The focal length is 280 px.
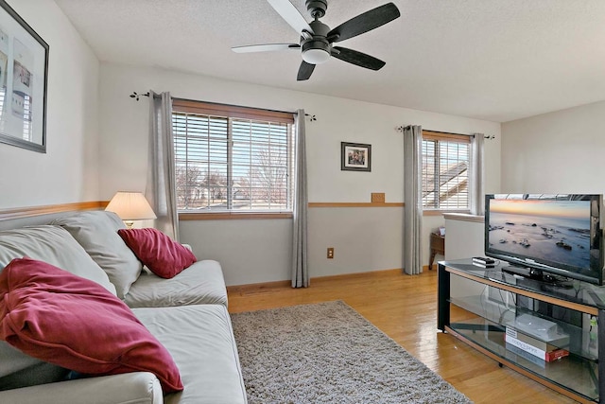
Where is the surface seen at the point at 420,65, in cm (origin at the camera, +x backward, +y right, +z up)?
(-276, 117, 135)

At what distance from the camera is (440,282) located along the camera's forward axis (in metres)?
2.26

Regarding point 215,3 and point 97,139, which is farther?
point 97,139

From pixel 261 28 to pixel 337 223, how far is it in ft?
7.74

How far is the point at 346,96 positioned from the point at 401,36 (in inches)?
55.3

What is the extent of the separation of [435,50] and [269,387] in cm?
288

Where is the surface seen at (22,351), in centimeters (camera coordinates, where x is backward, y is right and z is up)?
(-67, -68, -36)

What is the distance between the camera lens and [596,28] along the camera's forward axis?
2096mm

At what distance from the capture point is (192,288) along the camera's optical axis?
1.77 metres

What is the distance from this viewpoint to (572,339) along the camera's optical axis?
1701mm

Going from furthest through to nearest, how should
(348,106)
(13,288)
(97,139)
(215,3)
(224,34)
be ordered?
(348,106)
(97,139)
(224,34)
(215,3)
(13,288)

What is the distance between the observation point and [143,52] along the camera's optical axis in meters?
2.56

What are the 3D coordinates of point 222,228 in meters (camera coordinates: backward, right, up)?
(-3.16, -0.91, -0.30)

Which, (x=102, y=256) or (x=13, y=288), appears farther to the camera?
(x=102, y=256)

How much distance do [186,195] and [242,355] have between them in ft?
6.11

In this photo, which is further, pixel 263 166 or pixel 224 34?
pixel 263 166

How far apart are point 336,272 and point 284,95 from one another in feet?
7.67

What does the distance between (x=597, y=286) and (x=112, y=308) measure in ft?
8.07

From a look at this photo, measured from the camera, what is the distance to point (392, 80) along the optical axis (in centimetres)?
312

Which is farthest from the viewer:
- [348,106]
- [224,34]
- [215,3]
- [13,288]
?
[348,106]

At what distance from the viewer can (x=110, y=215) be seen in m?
2.05

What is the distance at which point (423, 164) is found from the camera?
425cm

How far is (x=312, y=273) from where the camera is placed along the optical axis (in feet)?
11.6
